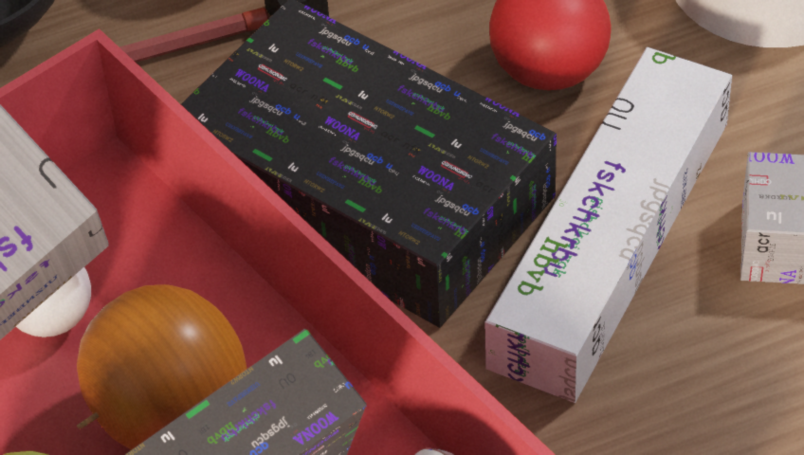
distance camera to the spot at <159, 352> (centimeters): 100.6
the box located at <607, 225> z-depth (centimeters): 108.8
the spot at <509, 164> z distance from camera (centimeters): 110.0
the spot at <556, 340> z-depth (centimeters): 104.8
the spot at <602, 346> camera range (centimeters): 108.4
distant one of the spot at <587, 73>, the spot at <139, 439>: spot at <587, 73>
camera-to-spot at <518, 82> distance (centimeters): 119.8
